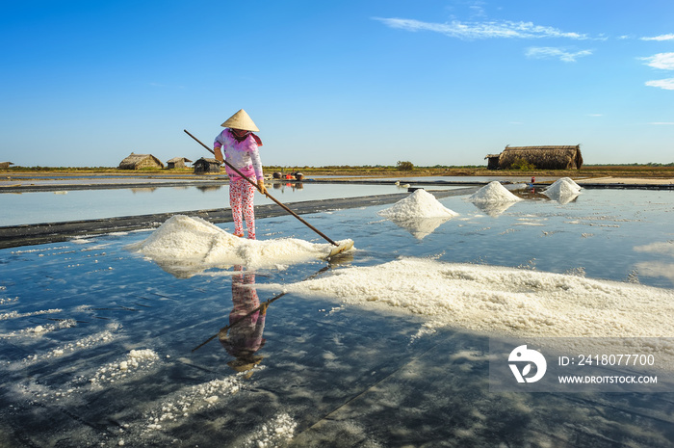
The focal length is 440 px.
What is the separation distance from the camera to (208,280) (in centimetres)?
380

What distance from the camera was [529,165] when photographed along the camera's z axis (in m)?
39.4

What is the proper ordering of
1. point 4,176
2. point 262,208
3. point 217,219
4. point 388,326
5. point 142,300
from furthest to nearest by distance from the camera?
point 4,176
point 262,208
point 217,219
point 142,300
point 388,326

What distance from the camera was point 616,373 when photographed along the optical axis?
206 cm

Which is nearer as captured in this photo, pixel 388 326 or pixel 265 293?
pixel 388 326

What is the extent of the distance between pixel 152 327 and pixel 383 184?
63.8ft

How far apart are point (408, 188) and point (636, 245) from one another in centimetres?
1202

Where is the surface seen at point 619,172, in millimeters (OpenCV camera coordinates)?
(22066, -3985, 34062)

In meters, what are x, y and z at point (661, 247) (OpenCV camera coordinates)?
(3.95, 0.28, 5.32)

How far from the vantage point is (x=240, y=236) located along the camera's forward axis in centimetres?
558

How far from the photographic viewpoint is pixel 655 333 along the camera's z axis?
2.49 m

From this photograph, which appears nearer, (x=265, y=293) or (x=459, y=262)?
(x=265, y=293)

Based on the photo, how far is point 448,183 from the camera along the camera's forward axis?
2144cm

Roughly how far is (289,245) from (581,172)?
3514 cm

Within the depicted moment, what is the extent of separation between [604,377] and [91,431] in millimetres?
2190

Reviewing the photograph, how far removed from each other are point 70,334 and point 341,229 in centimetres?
461

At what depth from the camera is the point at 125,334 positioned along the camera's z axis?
255 centimetres

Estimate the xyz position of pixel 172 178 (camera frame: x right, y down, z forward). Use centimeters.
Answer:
(-1114, -307, 2961)

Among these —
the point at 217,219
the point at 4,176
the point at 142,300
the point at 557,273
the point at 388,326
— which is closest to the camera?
the point at 388,326

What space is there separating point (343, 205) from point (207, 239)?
19.5 feet

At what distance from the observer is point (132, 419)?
169cm

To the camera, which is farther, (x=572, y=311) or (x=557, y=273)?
(x=557, y=273)

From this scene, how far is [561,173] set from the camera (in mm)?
32219
